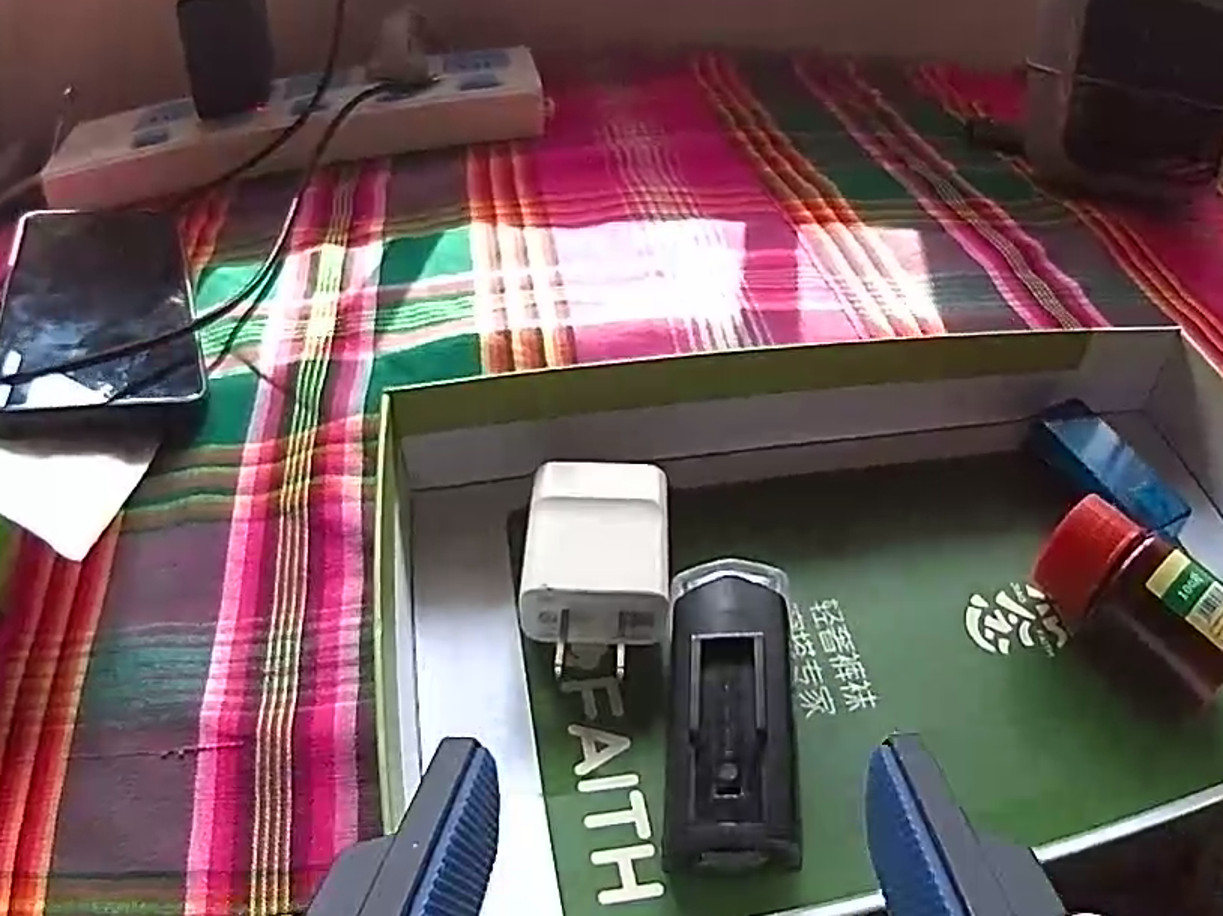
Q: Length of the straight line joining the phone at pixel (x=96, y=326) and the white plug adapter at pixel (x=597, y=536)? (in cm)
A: Roughly 20 cm.
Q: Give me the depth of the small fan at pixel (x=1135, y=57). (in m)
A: Roughly 0.36 m.
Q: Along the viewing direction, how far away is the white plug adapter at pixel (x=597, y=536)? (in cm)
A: Roughly 21 cm.
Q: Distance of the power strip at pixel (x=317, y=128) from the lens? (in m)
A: Roughly 0.38 m.
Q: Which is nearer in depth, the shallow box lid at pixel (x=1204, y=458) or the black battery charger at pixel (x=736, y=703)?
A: The black battery charger.
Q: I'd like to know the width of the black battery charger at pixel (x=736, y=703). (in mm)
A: Roughly 24 mm.
